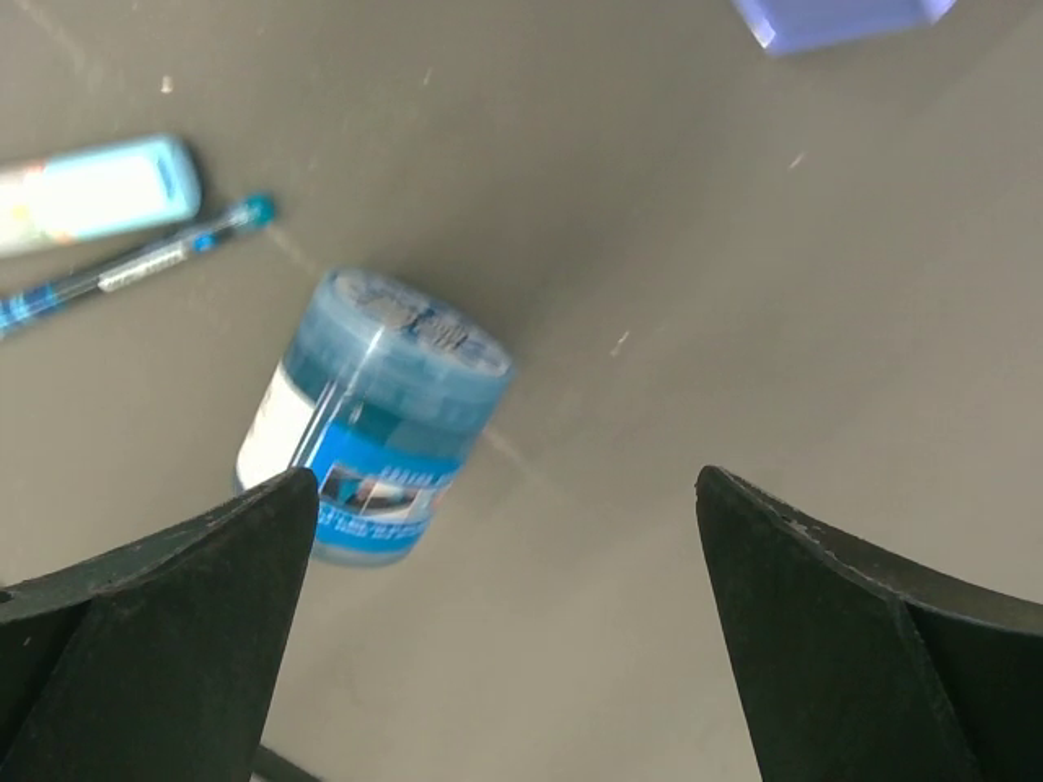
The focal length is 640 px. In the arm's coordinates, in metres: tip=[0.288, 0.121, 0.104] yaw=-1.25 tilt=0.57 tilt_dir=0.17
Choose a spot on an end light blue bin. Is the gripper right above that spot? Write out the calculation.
End light blue bin: pixel (787, 25)
Where the gripper would land: (493, 418)
Error right in the image ≈ 0.089 m
Error up in the image ≈ 0.113 m
Image right, in the arm's axes = (cos(yaw), sin(yaw)) = (cos(-1.25), sin(-1.25)) = (0.315, -0.949)
Image up, in the arm's axes = (-sin(yaw), cos(yaw)) = (0.949, 0.315)
Move = error right * image right + error up * image up = 0.089 * (0.315, -0.949) + 0.113 * (0.949, 0.315) = (0.135, -0.049) m
Target = tip + move = (0.288, 0.121) + (0.135, -0.049) = (0.423, 0.072) m
Length of the move = sqrt(0.135^2 + (-0.049)^2) = 0.144 m
Lined up (within 0.02 m)? 0.144 >= 0.02, so no
